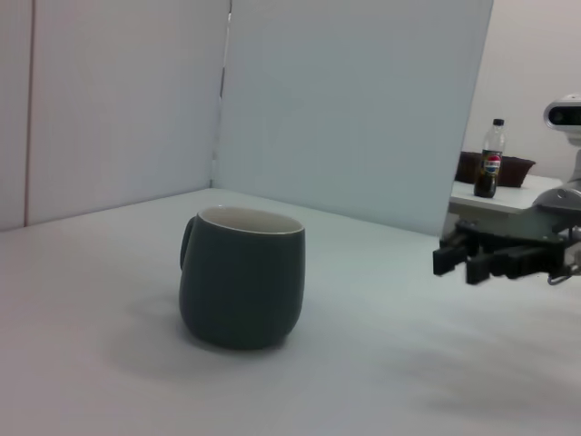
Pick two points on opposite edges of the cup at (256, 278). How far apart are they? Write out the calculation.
Actual size: about 9.2 cm
Endpoints: (181, 275), (304, 280)
Size in pixels = sqrt((304 - 181)^2 + (280 - 275)^2) = 123 px
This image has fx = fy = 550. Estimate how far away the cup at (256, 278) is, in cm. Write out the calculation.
Depth = focal length * actual size / size in pixels = 550 * 9.2 / 123 = 41.1 cm
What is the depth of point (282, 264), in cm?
39.2
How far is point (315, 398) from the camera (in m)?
0.34
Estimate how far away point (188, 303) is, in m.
0.40
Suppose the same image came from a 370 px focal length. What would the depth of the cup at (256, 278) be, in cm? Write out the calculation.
Depth = focal length * actual size / size in pixels = 370 * 9.2 / 123 = 27.7 cm
